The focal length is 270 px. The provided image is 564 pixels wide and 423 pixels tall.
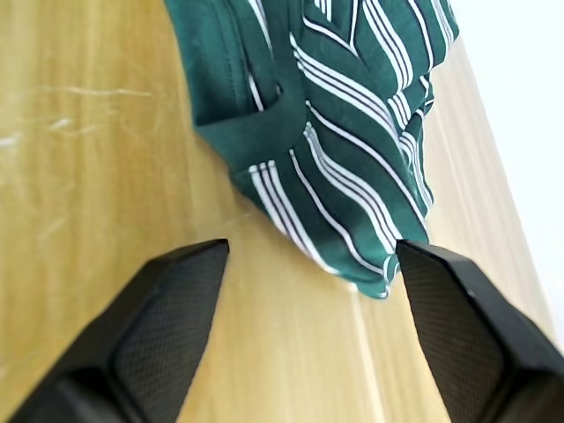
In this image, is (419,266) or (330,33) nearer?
(419,266)

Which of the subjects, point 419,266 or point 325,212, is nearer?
point 419,266

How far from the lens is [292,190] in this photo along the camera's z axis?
0.127 m

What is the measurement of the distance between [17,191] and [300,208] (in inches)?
4.00

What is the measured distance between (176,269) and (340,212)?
9.1 centimetres

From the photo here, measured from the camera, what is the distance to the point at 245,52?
0.118 meters

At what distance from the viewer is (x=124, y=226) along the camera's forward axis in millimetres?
94

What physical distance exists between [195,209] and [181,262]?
4.1cm

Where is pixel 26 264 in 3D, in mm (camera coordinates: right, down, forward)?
(-78, 12, 80)

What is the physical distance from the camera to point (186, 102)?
0.115 m

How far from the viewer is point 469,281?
0.205ft

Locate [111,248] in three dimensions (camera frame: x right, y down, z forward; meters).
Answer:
(-0.059, 0.008, 0.090)

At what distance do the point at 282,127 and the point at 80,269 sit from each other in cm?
9.6

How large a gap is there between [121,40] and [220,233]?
0.276ft

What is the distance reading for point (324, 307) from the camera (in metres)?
0.144

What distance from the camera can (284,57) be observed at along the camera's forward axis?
13.1 cm

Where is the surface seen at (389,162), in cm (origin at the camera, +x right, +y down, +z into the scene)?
(5.6, -3.4, 14.5)

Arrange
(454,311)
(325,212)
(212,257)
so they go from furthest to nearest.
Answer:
(325,212) → (212,257) → (454,311)

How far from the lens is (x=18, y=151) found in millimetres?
84

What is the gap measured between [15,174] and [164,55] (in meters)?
0.070

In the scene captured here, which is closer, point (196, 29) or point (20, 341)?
point (20, 341)

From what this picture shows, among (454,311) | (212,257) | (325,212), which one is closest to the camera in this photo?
(454,311)

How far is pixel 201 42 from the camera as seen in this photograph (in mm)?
112
